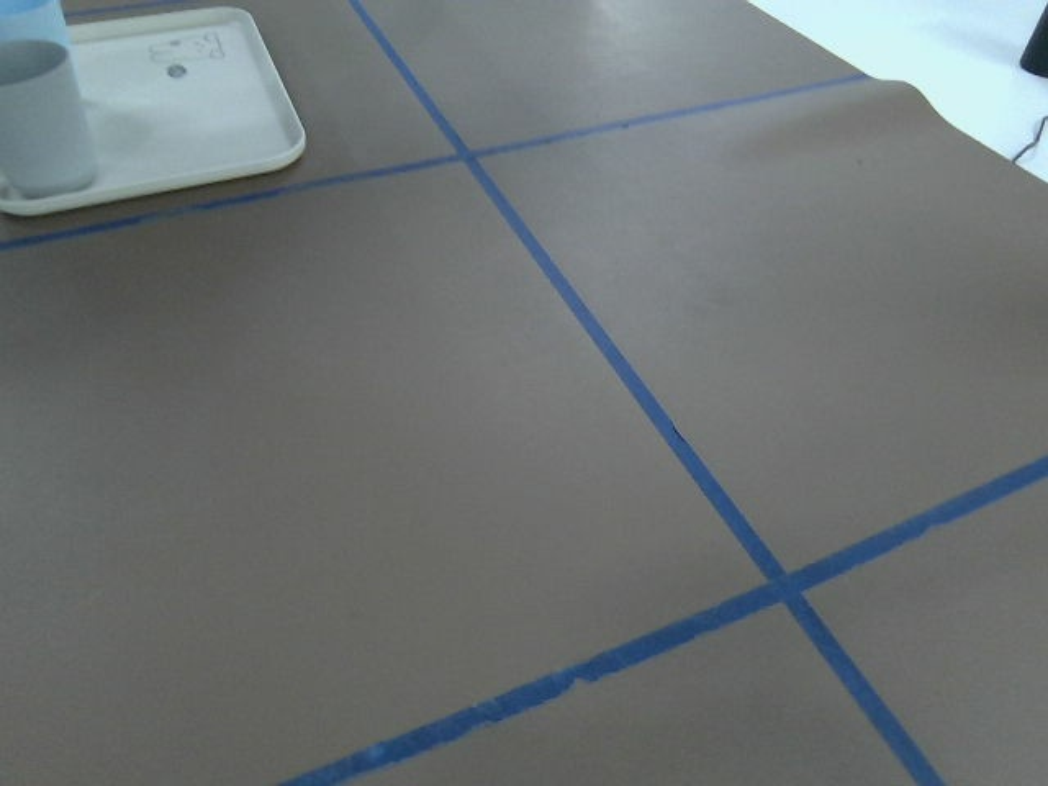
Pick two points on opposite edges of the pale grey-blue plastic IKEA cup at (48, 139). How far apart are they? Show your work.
Real span ≈ 10.2 cm
Endpoints: (48, 41), (48, 195)
Apparent span = 195 − 41 = 154 px
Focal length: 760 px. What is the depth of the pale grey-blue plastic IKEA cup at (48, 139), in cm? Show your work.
Depth = focal length × real span ÷ apparent span = 760 × 10.2 ÷ 154 = 50.3 cm
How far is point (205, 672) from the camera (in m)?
0.302
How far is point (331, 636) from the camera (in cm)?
31.4
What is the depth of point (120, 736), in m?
0.284
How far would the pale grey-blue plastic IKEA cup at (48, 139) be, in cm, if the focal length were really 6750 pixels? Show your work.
Depth = focal length × real span ÷ apparent span = 6750 × 10.2 ÷ 154 = 447.1 cm
